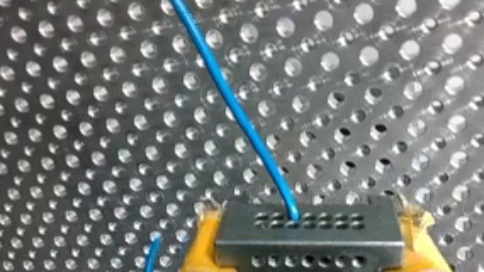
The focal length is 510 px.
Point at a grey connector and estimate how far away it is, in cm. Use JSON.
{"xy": [306, 228], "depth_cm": 11.8}
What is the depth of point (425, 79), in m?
0.26
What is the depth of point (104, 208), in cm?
34.6
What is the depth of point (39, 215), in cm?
36.4
